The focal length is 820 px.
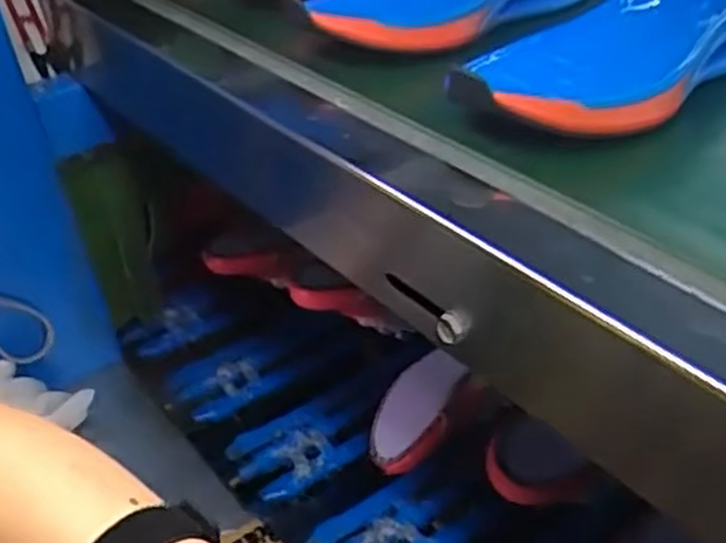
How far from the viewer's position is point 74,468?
300 mm

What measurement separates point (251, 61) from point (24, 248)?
0.41m

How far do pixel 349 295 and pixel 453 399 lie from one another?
14.7 centimetres

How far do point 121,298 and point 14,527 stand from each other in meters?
0.68

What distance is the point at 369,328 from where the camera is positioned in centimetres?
89.0

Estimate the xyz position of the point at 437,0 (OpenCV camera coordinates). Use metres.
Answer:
(0.050, -0.182, 0.577)

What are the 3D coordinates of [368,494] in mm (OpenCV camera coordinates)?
(5, 214, 769)

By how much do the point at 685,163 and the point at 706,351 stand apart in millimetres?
156

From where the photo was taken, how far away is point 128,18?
0.65 meters

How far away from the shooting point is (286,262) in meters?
0.92

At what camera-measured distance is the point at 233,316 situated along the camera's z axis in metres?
0.98

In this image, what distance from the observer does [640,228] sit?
14.30 inches

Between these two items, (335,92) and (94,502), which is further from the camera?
(335,92)

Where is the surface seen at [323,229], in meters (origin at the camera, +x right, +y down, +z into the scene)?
(-0.024, -0.024, 0.484)

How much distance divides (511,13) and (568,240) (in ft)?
0.87

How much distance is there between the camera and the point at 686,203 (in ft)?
1.25

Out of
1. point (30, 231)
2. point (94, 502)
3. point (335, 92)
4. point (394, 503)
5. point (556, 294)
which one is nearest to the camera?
point (94, 502)

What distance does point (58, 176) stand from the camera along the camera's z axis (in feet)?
2.50

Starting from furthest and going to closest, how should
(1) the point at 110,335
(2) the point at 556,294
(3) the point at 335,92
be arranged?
1. (1) the point at 110,335
2. (3) the point at 335,92
3. (2) the point at 556,294

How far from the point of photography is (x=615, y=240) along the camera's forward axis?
0.35 m

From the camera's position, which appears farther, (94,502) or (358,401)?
(358,401)

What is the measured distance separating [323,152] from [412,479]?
411mm

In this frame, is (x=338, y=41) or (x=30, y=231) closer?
(x=338, y=41)
